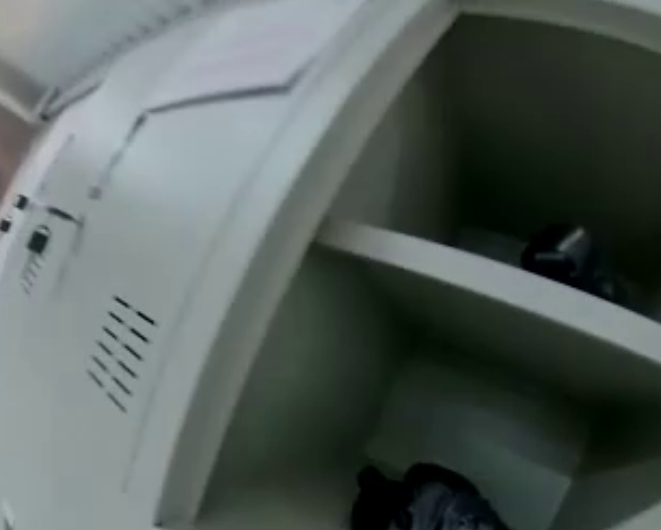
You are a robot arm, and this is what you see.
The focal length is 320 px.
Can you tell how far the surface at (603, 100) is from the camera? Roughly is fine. 0.23 m
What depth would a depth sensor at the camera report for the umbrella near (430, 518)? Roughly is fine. 0.14 m
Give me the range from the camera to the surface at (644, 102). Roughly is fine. 0.20 m
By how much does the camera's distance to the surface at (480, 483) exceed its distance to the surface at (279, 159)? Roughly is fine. 0.18 m
